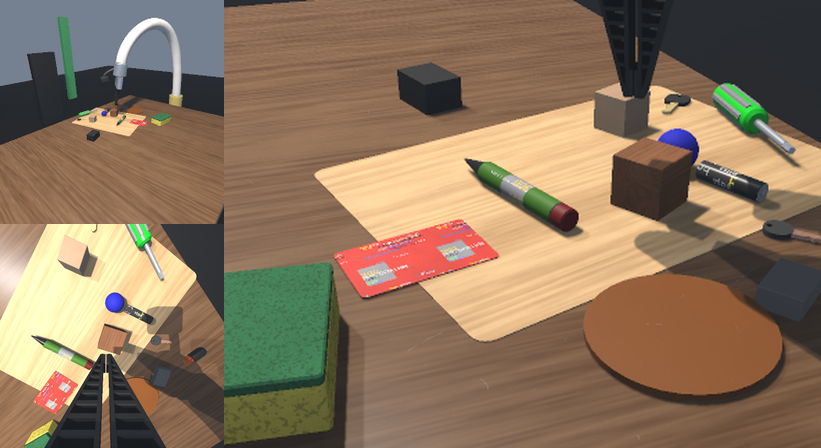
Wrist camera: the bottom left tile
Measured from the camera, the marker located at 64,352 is 20 centimeters away.
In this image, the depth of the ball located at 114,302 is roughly 17 centimeters.
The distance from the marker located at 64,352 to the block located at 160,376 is 18 centimeters.
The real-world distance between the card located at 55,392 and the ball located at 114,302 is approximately 21 centimeters.
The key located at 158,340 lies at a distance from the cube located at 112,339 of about 10 centimeters.
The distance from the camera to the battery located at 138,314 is 19 centimeters.
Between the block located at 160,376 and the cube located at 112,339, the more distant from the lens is the block.
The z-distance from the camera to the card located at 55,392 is 22 centimeters.
